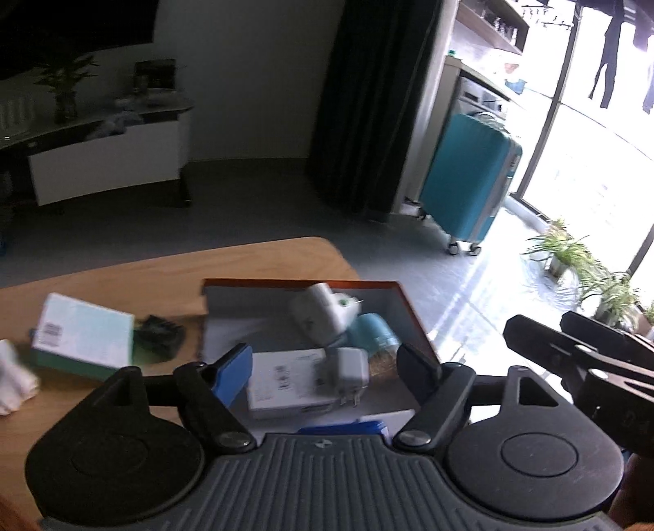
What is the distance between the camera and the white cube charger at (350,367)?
~254mm
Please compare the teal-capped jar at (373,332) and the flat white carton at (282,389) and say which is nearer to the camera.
the flat white carton
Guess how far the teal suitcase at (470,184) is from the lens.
~1126mm
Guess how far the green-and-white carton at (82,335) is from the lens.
~204mm
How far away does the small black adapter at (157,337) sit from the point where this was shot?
~257mm
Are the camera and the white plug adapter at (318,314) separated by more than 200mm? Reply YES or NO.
YES
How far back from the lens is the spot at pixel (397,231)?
~1337mm
